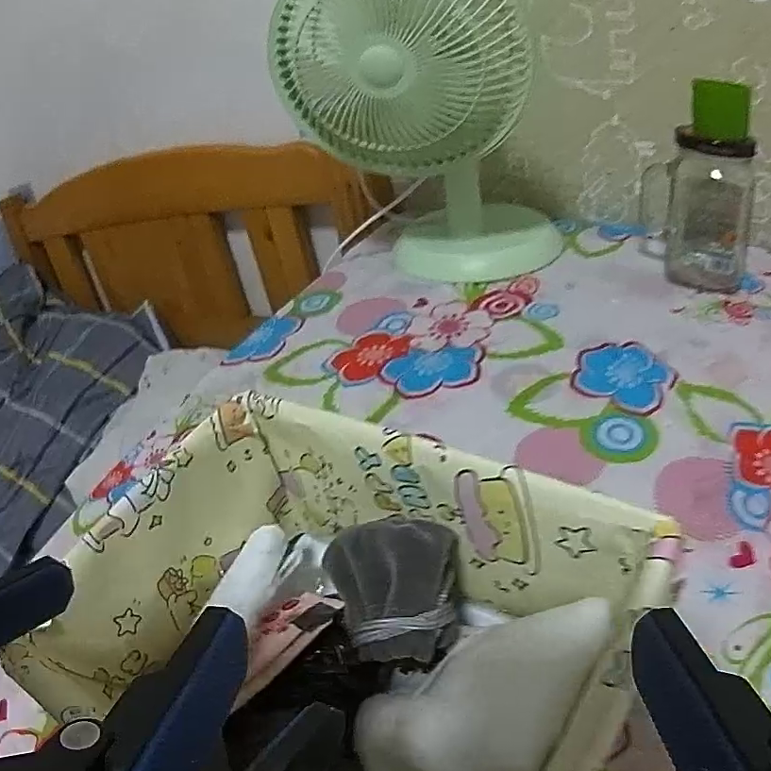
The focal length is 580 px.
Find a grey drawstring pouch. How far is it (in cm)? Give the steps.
Pixel: (393, 571)
Edges: (389, 518), (391, 661)
Apparent size = sqrt((391 - 389)^2 + (661 - 518)^2) = 143 px
True size ≈ 5.2 cm
Distance = focal length * true size / apparent size = 580 * 5.2 / 143 = 21.1 cm
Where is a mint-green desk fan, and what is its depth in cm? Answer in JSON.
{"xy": [403, 59], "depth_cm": 34.3}
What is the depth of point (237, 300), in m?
0.88
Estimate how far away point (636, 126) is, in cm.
50.8
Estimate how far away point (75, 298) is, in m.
1.05
